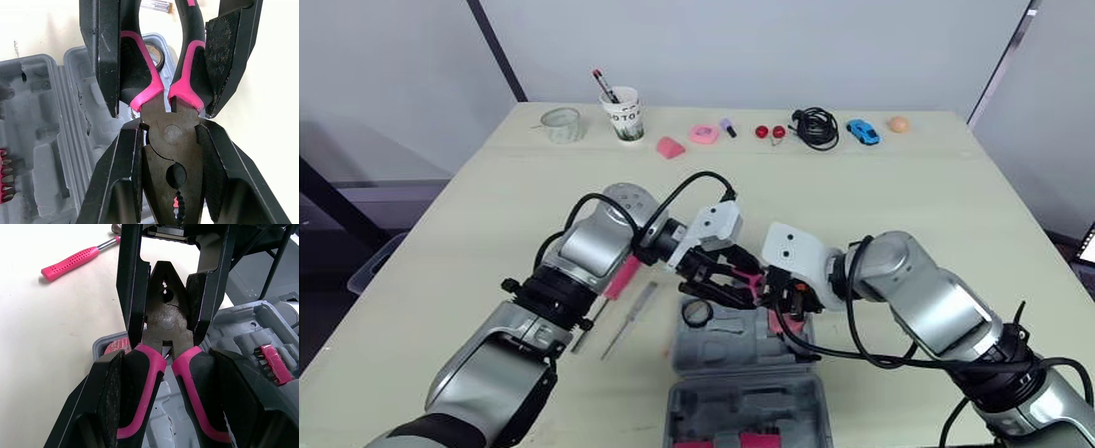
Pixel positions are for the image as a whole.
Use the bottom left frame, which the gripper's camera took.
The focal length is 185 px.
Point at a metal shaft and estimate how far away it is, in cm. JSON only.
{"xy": [107, 243], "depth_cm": 33.1}
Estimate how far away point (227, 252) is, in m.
0.088
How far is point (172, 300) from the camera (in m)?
0.100
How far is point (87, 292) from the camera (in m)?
0.278
